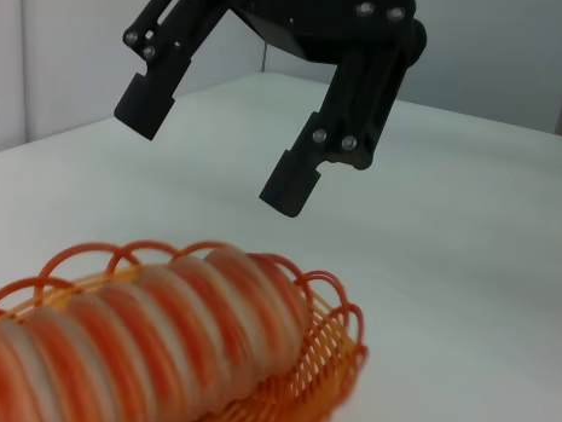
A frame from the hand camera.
Relative to the basket at (x=343, y=345), the point at (x=93, y=40) is further back by 311 mm.
The point at (x=491, y=231) appears at a camera distance of 519 mm.
The distance from the camera to the point at (x=330, y=317) is 320 mm.
The distance from the camera to the point at (x=27, y=71) is 560 mm.
